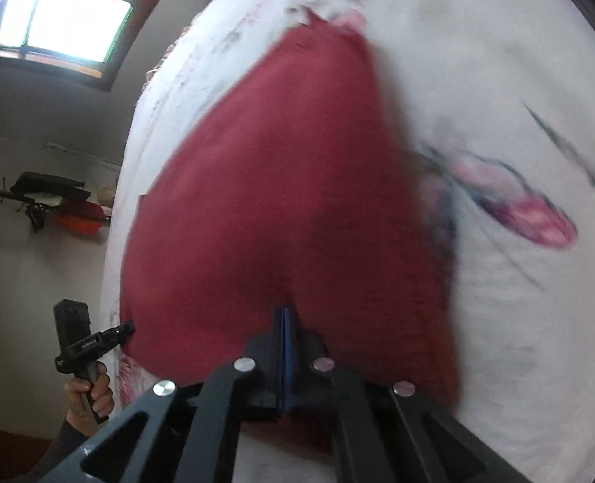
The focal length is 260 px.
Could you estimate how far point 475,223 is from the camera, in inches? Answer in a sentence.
From the viewpoint of this photo, point 475,223 is 3.4 inches away.

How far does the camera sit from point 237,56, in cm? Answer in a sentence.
In this image, the depth of point 237,56 is roughly 34.7 centimeters.

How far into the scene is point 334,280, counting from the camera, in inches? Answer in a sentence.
From where the picture was taken, point 334,280 is about 4.1 inches away.

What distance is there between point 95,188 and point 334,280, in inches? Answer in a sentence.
The actual distance between point 95,188 and point 334,280 is close to 104.9 inches.

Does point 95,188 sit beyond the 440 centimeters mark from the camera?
no

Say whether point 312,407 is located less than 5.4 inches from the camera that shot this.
yes

